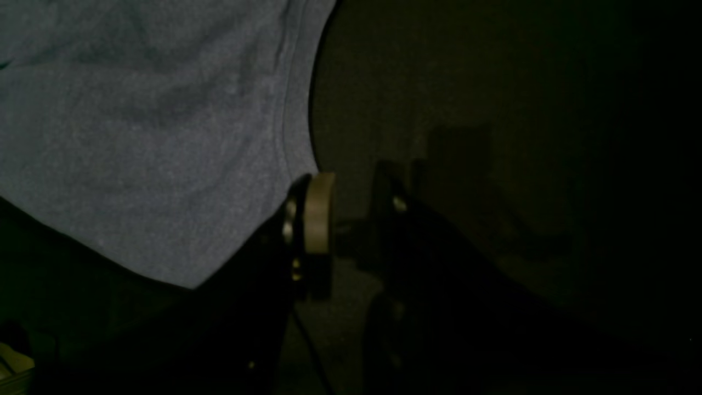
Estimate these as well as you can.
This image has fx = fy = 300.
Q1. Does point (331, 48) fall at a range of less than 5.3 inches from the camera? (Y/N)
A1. N

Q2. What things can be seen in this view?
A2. A piece of grey cloth on a dark surface, dark gripper parts, and a small yellowish item in the bottom-left corner.

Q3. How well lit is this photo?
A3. It is very dim, with much of the frame lost in near-black shadow.

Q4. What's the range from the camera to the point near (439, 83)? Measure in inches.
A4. 9.5 inches

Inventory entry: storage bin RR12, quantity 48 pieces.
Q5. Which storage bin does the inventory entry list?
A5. RR12

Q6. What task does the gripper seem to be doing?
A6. Probably handling or folding cloth

